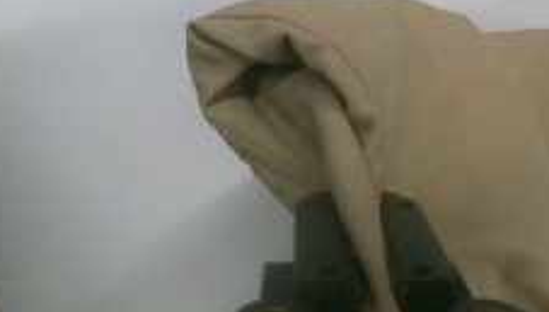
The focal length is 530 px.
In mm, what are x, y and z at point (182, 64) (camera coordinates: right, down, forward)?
(-42, -42, 249)

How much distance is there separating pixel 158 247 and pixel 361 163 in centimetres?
14.9

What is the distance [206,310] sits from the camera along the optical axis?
0.731 ft

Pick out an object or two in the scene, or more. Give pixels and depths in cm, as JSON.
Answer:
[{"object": "tan garment", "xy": [465, 119], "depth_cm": 15.2}]

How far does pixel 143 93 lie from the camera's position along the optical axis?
243 mm

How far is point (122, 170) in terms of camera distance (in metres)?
0.233

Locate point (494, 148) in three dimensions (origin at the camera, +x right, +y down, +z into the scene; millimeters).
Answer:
(64, -2, 151)

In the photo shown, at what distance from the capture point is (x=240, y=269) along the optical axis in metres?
0.229

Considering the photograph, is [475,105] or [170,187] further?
[170,187]

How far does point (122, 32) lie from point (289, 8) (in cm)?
14.7

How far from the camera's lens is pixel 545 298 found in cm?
12.3

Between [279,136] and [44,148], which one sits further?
[44,148]

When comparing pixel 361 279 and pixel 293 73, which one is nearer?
pixel 361 279

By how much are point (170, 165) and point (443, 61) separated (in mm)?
128

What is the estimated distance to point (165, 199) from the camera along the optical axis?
23.2cm

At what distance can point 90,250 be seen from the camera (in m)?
0.223

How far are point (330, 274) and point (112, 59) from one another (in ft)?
0.632

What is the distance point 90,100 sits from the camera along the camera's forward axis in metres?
0.239
